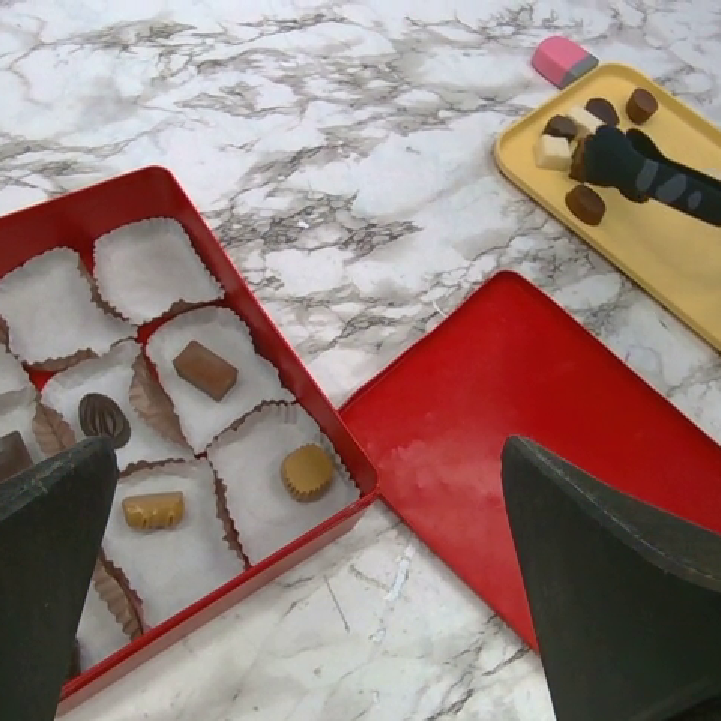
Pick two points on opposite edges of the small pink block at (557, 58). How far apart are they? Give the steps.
Actual size: about 5.1 cm
Opposite edges: (539, 45), (581, 76)
Size in pixels = sqrt((581 - 539)^2 + (76 - 45)^2) = 52 px
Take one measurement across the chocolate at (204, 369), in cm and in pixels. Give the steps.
Actual size: about 3.8 cm
Opposite edges: (180, 353), (231, 387)
Size in pixels = sqrt((231 - 180)^2 + (387 - 353)^2) = 61 px
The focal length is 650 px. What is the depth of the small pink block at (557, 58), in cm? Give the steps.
Depth = focal length * actual size / size in pixels = 650 * 5.1 / 52 = 63.7 cm
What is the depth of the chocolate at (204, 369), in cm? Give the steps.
Depth = focal length * actual size / size in pixels = 650 * 3.8 / 61 = 40.5 cm
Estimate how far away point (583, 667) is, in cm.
10.2
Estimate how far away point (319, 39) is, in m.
0.588
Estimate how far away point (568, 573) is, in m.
0.108
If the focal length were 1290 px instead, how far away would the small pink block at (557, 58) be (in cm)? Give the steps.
Depth = focal length * actual size / size in pixels = 1290 * 5.1 / 52 = 126.5 cm
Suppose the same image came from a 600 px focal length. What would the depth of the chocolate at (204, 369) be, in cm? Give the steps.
Depth = focal length * actual size / size in pixels = 600 * 3.8 / 61 = 37.4 cm
